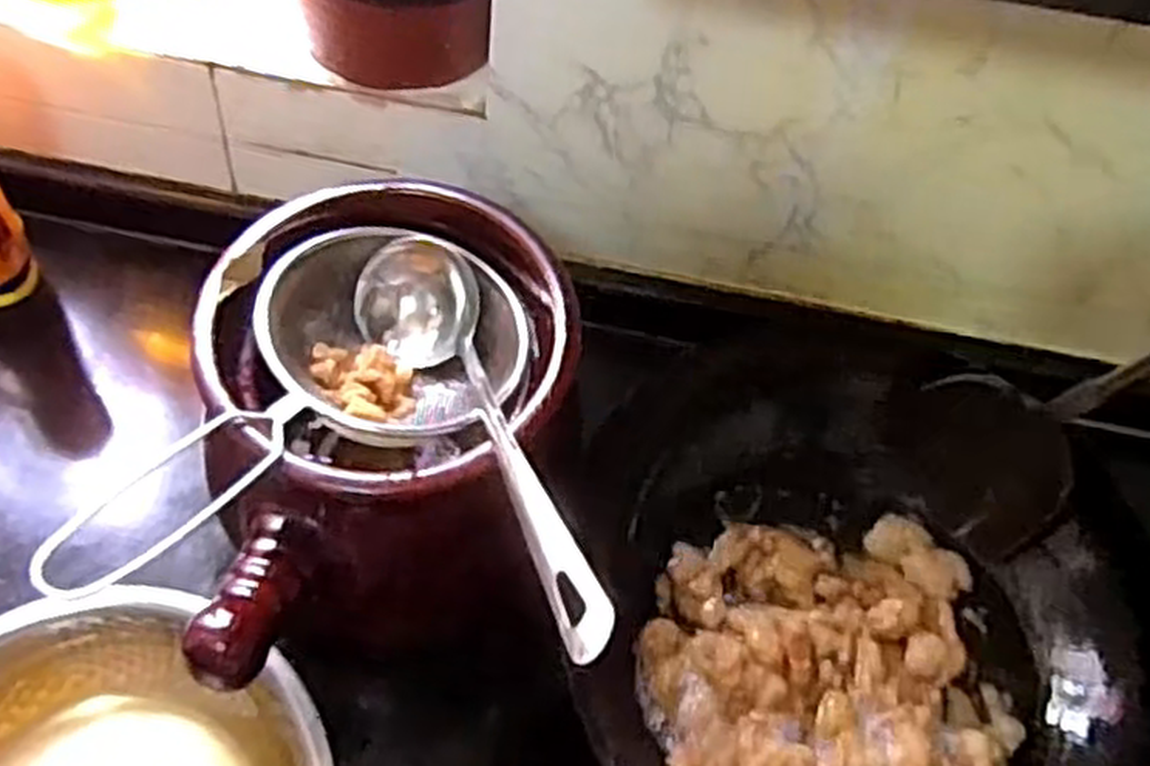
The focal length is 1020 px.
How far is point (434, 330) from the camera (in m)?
0.427
